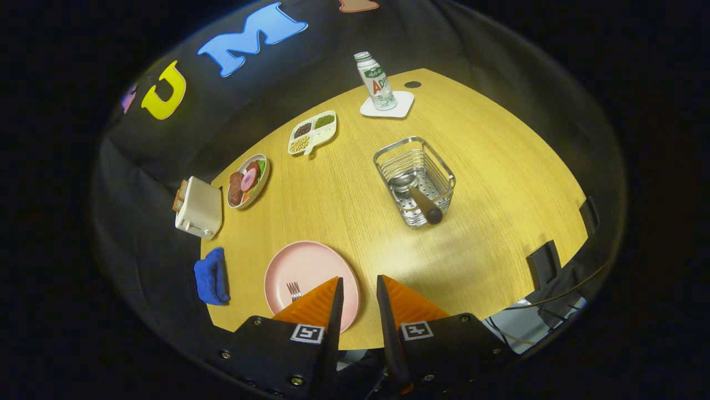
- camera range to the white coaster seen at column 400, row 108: 15.4 in
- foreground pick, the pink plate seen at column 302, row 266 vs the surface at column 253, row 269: the pink plate seen at column 302, row 266
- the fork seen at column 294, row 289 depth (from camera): 11.5 in
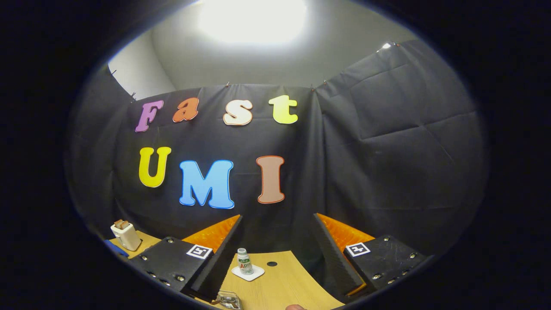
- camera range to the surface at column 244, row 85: 35.2 in
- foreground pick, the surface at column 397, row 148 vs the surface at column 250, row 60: the surface at column 397, row 148
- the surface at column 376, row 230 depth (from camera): 16.6 in
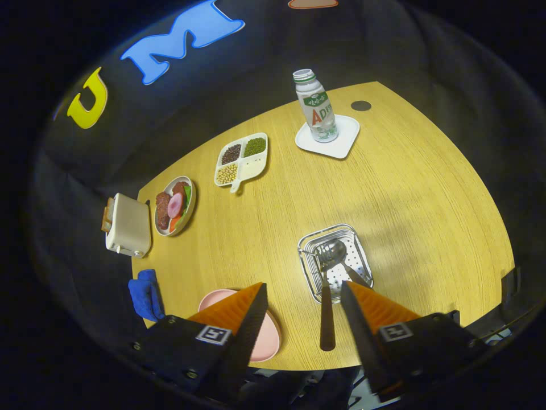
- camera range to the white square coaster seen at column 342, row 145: 14.3 in
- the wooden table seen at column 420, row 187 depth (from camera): 10.2 in
